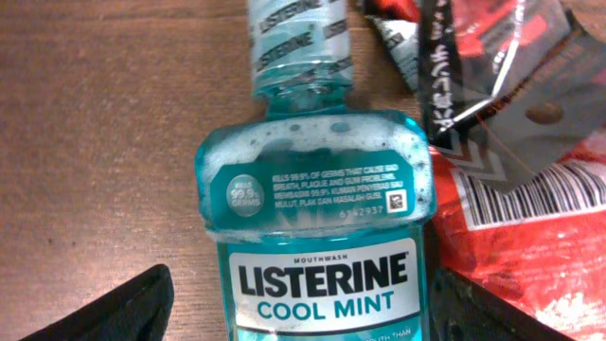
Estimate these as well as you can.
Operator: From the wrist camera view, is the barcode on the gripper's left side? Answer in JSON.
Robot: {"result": false}
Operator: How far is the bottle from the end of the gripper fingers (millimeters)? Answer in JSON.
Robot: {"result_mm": 36}
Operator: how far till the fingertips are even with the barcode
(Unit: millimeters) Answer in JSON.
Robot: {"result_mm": 9}
